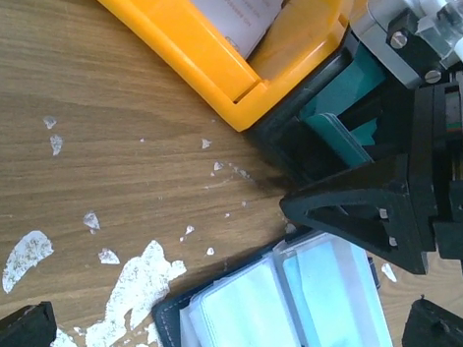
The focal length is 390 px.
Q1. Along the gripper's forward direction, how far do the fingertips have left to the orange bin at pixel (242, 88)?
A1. ~132 millimetres

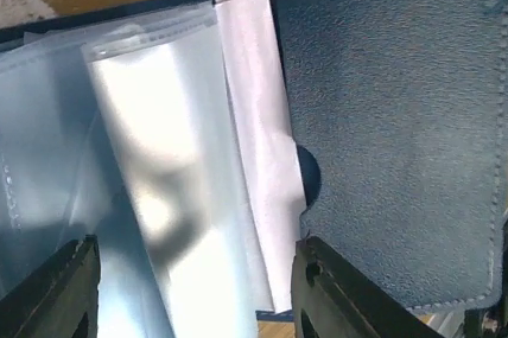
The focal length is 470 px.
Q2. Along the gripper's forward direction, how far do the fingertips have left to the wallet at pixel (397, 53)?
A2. ~28 millimetres

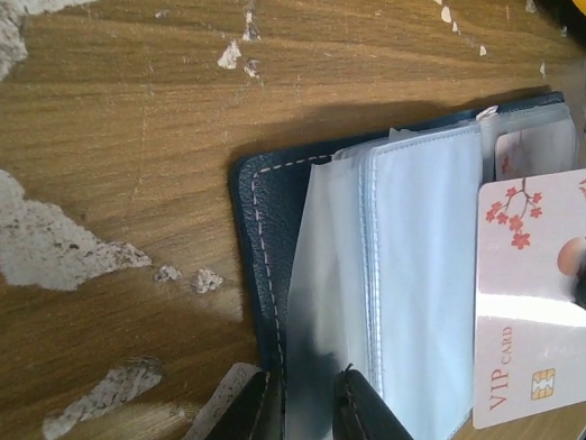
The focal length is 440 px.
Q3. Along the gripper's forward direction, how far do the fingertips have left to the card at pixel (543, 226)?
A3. ~52 millimetres

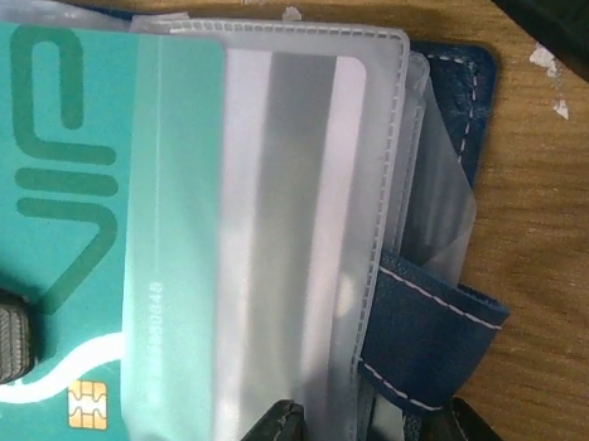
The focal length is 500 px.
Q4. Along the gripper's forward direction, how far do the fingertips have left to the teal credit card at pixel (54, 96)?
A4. ~26 millimetres

